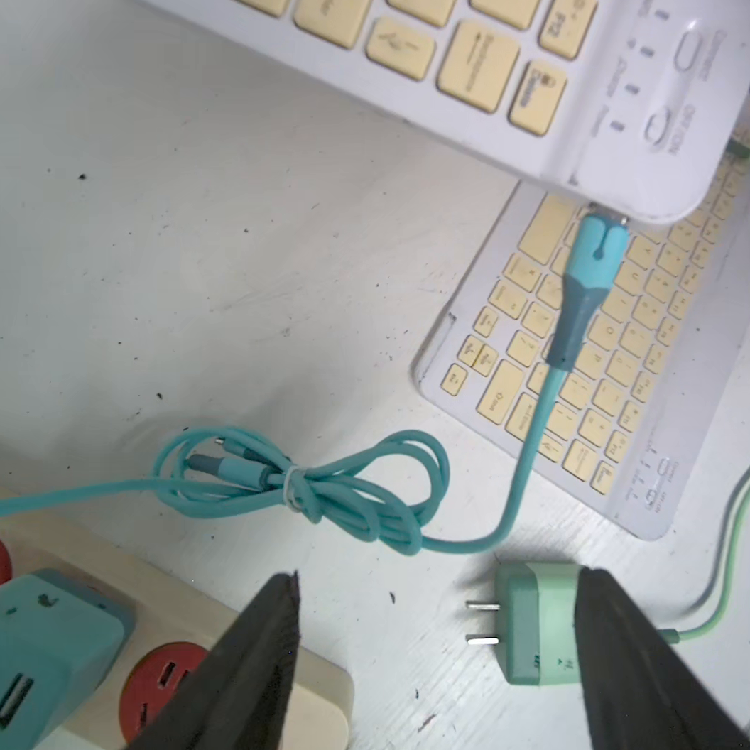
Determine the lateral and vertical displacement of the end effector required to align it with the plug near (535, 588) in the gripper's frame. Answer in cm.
right 3.9, down 10.1
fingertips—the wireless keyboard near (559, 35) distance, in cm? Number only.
10.9
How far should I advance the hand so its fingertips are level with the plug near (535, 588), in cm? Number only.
7.5
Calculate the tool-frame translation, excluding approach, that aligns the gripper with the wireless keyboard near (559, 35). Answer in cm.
right 2.3, up 9.4
